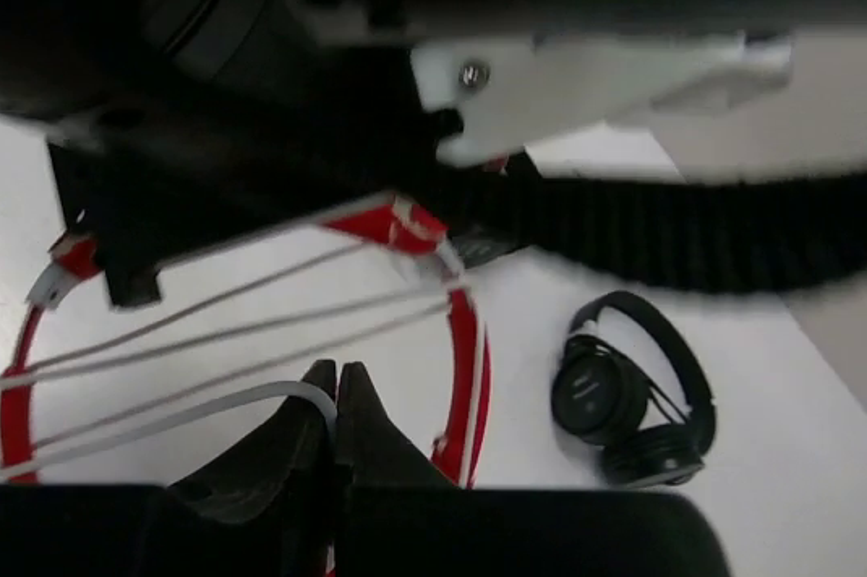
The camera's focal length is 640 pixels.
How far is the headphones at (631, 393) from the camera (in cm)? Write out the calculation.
True size ≈ 13.9 cm
Edge pixels: (571, 323), (698, 470)
Size in pixels = √((698 − 571)² + (470 − 323)²) = 194 px
Depth = focal length × true size ÷ size in pixels = 640 × 13.9 ÷ 194 = 45.9 cm
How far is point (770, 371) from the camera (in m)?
0.634
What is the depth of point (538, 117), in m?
0.113
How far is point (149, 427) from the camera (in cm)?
35.1
